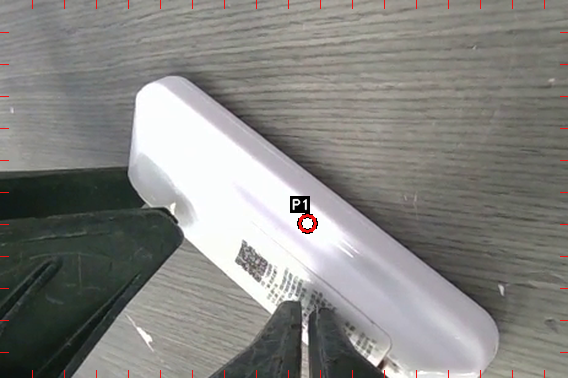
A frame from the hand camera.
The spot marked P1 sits 1.0 inches from the gripper's fingertips.
